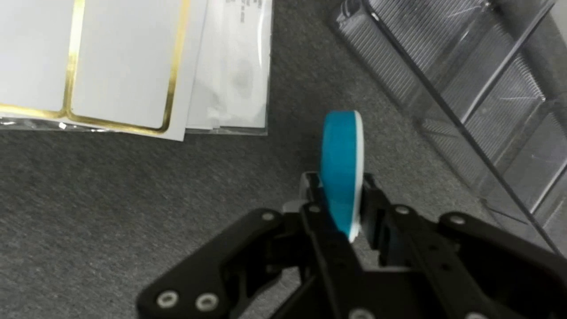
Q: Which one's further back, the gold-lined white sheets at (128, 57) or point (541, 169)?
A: Point (541, 169)
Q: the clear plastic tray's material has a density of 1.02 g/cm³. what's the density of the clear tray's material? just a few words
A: 1.02 g/cm³
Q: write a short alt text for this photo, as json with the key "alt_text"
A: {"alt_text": "a black gripper holding a blue and white object above a dark grey surface, with white sheets and a clear tray nearby"}
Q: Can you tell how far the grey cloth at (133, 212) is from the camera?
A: 20.0 centimeters
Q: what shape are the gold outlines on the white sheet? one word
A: rectangular
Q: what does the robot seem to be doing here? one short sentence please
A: it's holding a blue and white object in its gripper, maybe to move it to the clear tray.
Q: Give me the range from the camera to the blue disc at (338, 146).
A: 16.2 centimeters
